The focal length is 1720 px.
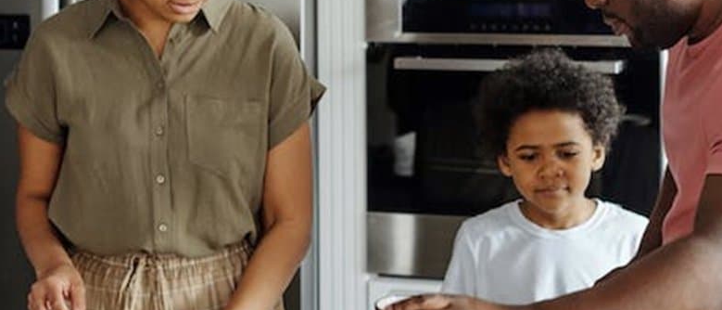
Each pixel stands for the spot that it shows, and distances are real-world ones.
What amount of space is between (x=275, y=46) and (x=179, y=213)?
1.00ft

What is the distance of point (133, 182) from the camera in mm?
2697

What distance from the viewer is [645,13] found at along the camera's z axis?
6.43ft

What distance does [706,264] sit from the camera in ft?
5.69

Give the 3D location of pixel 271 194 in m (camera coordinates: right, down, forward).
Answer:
(-0.14, 0.06, 2.71)

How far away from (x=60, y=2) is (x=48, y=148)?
887 mm

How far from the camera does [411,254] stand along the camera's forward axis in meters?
3.48

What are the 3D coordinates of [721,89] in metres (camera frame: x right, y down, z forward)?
(0.38, -0.07, 1.84)

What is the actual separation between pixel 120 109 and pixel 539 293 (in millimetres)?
725

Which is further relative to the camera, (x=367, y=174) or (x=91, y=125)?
(x=367, y=174)

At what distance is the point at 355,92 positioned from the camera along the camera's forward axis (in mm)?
3475

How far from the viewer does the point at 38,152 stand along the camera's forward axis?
2732 millimetres

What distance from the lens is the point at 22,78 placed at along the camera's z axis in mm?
2733

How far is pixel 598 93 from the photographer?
281 cm

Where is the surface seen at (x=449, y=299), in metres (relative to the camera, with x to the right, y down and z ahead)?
(0.09, 0.15, 1.81)

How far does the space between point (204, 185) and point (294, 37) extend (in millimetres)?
800

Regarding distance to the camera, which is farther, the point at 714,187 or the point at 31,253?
the point at 31,253

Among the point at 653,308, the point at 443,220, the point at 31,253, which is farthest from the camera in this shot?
the point at 443,220

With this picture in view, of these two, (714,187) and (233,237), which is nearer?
(714,187)

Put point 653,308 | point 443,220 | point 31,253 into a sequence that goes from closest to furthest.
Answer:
1. point 653,308
2. point 31,253
3. point 443,220

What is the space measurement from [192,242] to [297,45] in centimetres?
86

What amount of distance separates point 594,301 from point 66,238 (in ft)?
4.05

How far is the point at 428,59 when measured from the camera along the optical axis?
11.2 ft
